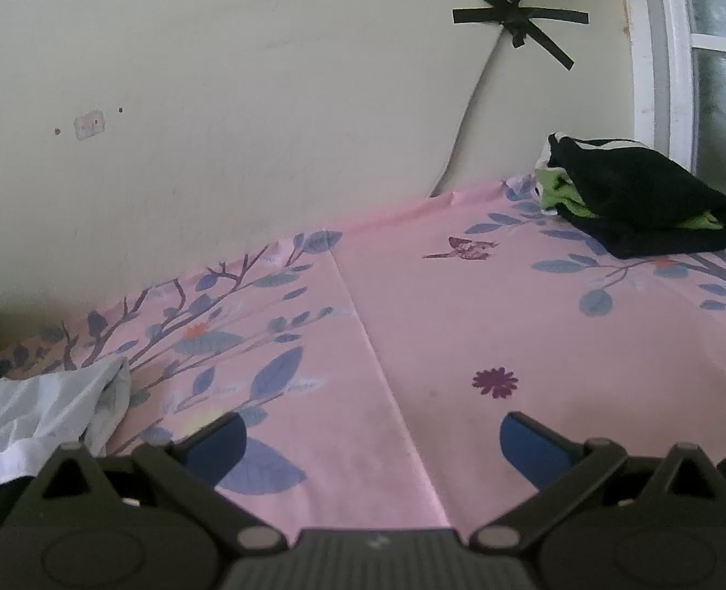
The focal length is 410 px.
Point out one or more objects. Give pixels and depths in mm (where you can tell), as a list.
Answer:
- cream wall [205, 112]: 364 mm
- cable [463, 117]
- pink floral sheet [423, 329]: 280 mm

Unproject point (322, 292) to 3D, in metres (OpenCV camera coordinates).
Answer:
(-0.036, -0.002, 0.359)

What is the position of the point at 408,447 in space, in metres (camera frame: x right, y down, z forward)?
(0.022, 0.076, 0.191)

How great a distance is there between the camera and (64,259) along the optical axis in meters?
0.373

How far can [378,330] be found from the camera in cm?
28.8

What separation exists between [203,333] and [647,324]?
1.159 ft

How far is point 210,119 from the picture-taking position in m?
0.370

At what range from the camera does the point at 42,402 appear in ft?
0.704

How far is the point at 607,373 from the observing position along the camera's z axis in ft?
0.666

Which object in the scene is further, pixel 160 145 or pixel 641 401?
pixel 160 145

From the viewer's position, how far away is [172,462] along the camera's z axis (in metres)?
0.082

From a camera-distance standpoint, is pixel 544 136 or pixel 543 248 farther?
pixel 544 136

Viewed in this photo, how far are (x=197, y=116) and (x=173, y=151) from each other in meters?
0.045

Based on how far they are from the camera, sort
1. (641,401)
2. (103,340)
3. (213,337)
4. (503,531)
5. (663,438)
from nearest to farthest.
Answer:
(503,531)
(663,438)
(641,401)
(213,337)
(103,340)

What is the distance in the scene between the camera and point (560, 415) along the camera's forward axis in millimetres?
186

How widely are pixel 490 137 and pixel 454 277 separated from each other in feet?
0.794

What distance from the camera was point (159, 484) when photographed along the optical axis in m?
0.072

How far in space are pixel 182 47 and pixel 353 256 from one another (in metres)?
0.292
